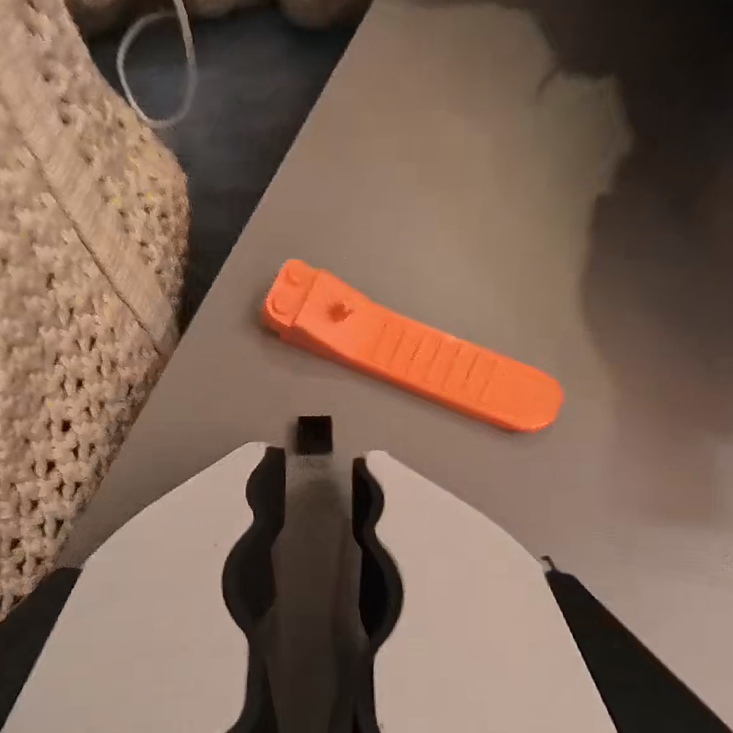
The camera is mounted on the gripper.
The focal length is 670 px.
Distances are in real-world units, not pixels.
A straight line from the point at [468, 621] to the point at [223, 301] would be 115 mm long.
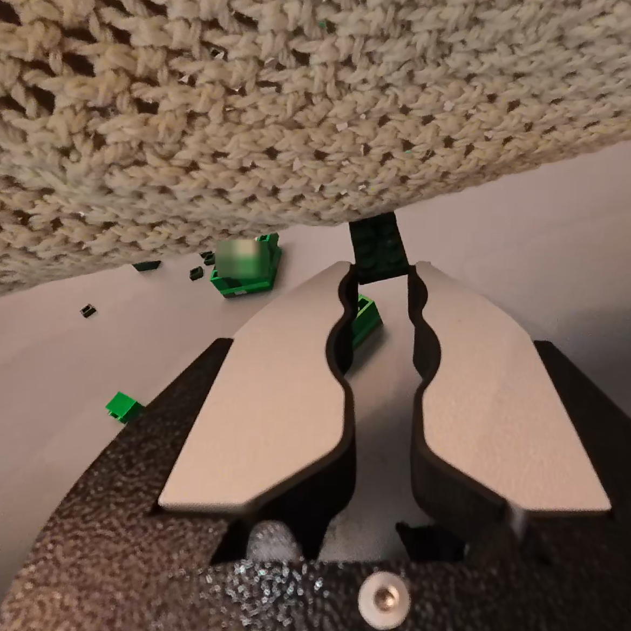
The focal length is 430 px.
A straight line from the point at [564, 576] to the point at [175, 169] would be 94 mm long.
